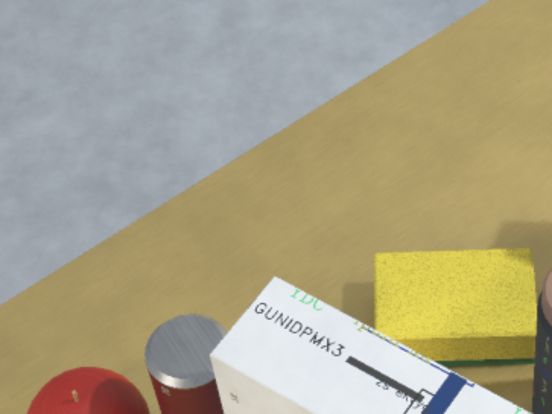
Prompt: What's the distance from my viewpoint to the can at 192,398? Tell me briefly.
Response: Depth: 0.979 m.

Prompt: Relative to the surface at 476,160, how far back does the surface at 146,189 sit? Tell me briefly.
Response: About 1.059 m.

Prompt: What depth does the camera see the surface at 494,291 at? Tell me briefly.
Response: Its depth is about 1.098 m.

